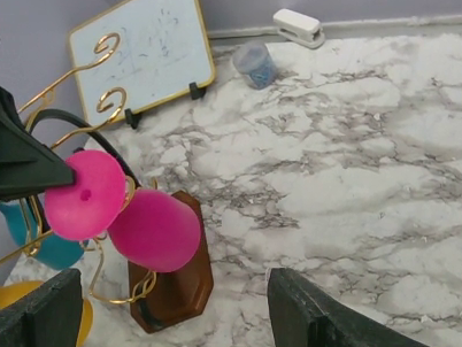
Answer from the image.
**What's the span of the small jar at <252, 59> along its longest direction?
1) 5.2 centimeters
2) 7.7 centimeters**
2

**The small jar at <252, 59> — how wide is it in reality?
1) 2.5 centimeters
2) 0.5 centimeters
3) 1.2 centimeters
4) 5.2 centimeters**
4

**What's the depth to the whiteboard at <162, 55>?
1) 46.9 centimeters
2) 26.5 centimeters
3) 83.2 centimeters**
3

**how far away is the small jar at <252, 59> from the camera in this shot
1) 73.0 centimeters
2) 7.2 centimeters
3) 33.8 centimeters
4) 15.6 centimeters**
1

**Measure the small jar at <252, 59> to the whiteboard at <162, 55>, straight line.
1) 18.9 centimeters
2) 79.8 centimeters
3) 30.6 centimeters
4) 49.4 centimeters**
1

